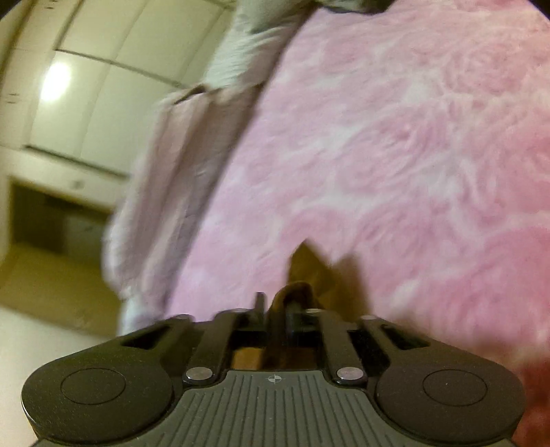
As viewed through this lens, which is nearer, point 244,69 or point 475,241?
point 475,241

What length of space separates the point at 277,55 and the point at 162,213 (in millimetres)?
564

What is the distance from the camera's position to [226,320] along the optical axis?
89 mm

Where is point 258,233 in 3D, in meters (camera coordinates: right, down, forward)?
(-0.024, -0.008, 0.463)

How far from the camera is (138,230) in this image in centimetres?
71.7

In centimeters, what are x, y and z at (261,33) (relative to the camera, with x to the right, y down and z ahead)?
(-3.0, -57.3, 55.4)

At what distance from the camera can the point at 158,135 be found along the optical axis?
1.947 ft

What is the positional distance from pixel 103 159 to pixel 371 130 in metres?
2.263

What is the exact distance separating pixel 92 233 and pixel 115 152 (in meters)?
1.693

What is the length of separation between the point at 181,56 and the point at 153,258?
68.60 inches

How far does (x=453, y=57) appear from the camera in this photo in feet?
0.597

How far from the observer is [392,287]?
0.705ft

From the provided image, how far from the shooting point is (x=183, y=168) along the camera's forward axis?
664 mm

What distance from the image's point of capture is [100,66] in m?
1.363

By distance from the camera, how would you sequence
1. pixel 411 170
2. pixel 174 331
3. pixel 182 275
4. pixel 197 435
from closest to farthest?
pixel 197 435 < pixel 174 331 < pixel 411 170 < pixel 182 275

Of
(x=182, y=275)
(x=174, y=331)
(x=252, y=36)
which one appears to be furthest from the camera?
(x=182, y=275)

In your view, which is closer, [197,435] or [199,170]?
[197,435]

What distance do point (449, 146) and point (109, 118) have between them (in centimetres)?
227.7

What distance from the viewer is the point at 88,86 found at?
1.410 m

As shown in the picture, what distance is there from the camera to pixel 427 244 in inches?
7.67

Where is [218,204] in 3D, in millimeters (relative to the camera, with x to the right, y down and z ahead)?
(-144, -89, 673)

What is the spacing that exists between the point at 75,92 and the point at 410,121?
92.54 inches

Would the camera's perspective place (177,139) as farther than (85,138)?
No
